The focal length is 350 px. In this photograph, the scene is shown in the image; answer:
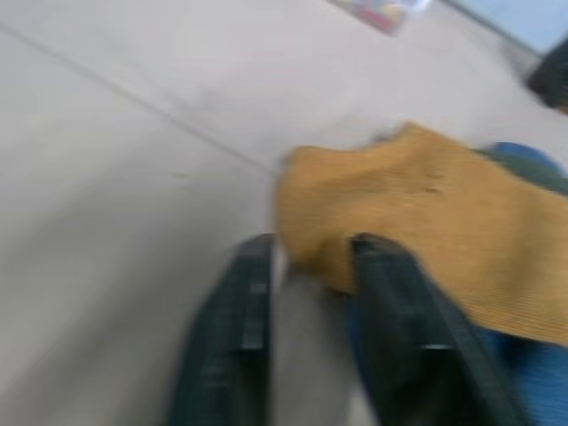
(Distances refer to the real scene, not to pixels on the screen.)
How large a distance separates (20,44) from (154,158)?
6.8cm

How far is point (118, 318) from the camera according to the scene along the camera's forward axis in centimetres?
8.4

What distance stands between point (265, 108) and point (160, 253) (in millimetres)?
86

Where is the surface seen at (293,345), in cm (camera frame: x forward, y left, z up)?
(9.5, -0.4, -3.6)

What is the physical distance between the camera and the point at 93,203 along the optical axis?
0.328ft

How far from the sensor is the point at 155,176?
0.371 ft

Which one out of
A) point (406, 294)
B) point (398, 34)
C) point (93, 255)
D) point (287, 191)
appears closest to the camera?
point (406, 294)

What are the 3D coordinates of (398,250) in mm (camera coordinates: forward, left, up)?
(82, -28, -9)

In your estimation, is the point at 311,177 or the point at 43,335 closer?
the point at 43,335

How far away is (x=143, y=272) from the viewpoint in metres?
0.093

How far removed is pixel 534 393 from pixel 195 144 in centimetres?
12.6

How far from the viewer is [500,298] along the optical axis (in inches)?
4.12

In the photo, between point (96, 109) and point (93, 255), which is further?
point (96, 109)

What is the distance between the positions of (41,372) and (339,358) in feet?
0.235

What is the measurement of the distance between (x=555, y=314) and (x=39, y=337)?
0.137 meters

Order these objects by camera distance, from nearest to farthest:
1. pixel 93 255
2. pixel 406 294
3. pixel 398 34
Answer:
pixel 406 294, pixel 93 255, pixel 398 34

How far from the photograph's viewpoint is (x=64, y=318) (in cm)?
8.0

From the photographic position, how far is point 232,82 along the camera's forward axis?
15.8cm

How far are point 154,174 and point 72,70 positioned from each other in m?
0.055

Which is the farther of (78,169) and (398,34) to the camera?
(398,34)

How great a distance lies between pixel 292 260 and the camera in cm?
11.0

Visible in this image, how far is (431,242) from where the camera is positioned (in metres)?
0.114

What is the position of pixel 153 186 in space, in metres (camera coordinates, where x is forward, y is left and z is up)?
(0.110, 0.040, 0.009)
